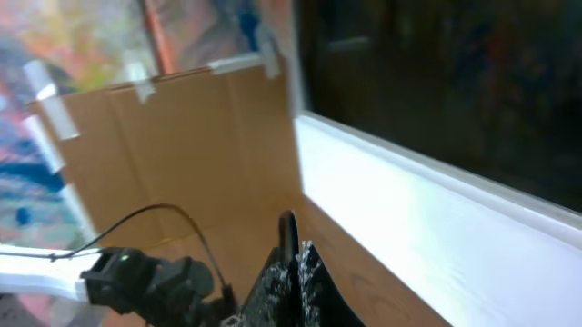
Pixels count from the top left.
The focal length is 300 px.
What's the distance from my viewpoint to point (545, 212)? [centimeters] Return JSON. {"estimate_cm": 45.5}
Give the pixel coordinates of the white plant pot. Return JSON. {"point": null}
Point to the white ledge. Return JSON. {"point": [410, 190]}
